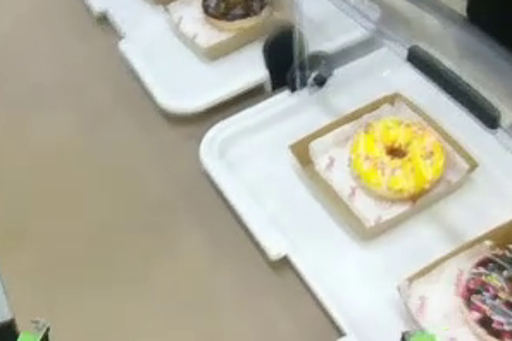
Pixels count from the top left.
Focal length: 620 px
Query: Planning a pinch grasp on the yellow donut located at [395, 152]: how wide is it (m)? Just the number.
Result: 0.092
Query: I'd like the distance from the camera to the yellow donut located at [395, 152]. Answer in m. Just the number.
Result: 0.600
